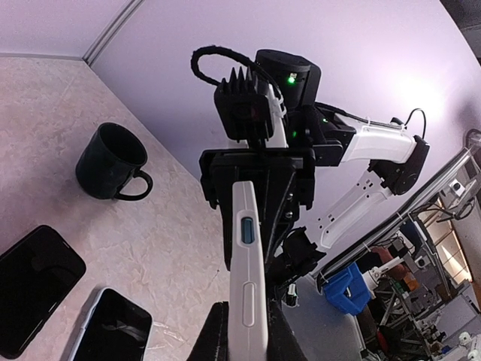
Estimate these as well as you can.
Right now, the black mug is 0.297 m from the gripper tips.
